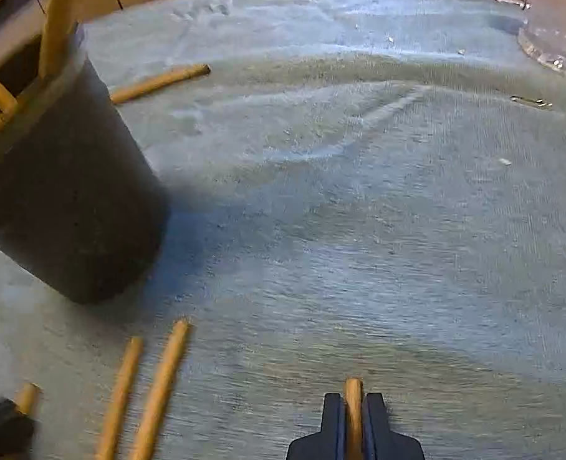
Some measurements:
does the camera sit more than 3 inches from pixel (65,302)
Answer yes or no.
Yes.
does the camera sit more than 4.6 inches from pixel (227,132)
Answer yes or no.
Yes.
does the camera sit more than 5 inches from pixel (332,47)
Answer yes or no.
Yes.
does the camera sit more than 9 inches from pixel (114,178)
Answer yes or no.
No.
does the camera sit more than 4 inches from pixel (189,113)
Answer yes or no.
Yes.
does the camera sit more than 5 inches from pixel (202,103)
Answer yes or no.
Yes.
